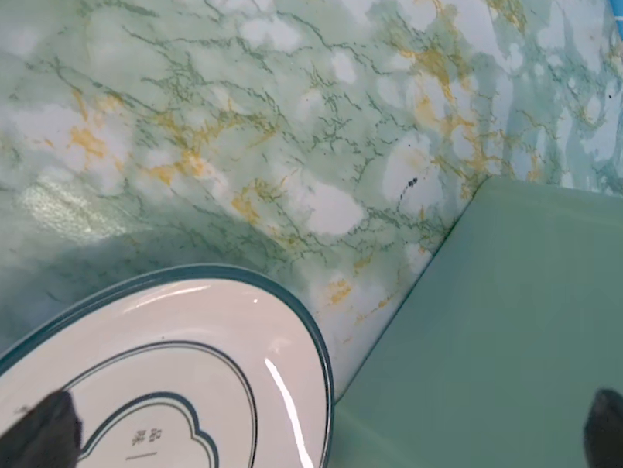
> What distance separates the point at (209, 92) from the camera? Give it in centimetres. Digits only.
20.2
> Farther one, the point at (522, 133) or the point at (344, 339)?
point at (522, 133)
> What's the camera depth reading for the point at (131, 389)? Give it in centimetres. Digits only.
21.5
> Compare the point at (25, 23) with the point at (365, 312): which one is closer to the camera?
point at (25, 23)
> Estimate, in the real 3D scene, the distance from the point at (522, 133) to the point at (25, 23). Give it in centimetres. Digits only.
33.9
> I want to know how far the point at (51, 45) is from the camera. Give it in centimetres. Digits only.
16.1
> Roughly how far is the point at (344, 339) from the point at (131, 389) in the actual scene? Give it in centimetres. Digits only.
12.2
